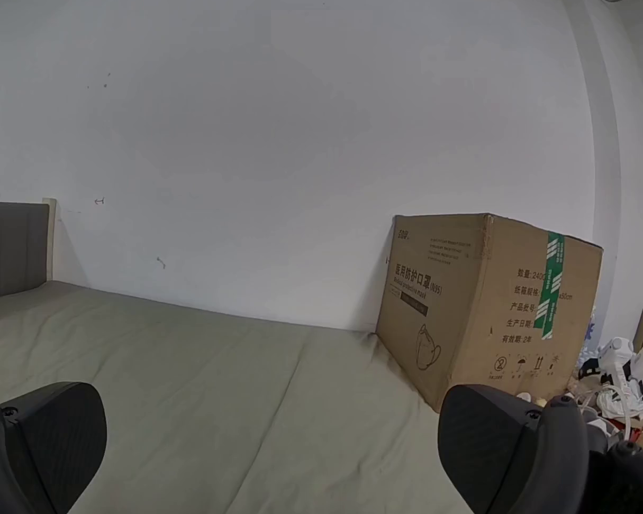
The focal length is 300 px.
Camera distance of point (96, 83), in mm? I'd say 949 millimetres.
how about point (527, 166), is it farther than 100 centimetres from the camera yes
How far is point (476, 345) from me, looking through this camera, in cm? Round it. Roughly 65 centimetres.
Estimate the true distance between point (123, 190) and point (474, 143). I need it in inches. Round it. I'd say 62 inches.
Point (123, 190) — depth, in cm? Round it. The depth is 104 centimetres.
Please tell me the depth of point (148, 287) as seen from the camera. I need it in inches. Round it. The camera is 43 inches from point (148, 287).
